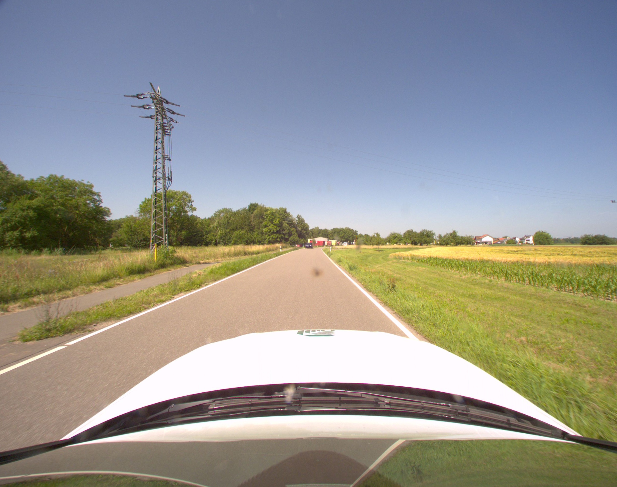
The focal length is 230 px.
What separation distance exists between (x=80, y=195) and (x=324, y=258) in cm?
4341

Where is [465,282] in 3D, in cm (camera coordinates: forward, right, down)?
(1285, 850, 222)

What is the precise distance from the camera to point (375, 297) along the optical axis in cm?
651

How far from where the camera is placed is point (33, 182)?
120ft

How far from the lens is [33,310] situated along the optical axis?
6393 mm

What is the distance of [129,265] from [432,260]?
2635cm

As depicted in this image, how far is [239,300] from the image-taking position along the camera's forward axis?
6.24 m

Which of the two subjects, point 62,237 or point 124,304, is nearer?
point 124,304

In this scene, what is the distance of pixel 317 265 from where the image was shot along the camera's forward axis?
15619mm

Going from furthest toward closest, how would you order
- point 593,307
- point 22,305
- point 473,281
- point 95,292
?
1. point 473,281
2. point 95,292
3. point 593,307
4. point 22,305

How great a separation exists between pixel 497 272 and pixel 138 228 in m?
68.6

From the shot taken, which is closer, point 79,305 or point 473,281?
point 79,305

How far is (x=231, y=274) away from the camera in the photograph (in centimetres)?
1184

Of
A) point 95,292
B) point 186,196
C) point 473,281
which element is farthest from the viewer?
point 186,196

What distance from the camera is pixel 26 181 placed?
36644 mm

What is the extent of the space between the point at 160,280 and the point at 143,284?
1.40 meters

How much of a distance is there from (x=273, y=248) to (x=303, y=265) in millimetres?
34558

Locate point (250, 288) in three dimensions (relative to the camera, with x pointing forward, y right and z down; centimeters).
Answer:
(782, -212, 156)

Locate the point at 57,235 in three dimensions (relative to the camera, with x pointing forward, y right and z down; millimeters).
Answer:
(34879, -38511, -944)

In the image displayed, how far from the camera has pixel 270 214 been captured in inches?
3067

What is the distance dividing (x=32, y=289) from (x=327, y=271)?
433 inches

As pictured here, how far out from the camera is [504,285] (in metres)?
11.4

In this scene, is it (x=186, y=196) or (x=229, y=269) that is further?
(x=186, y=196)
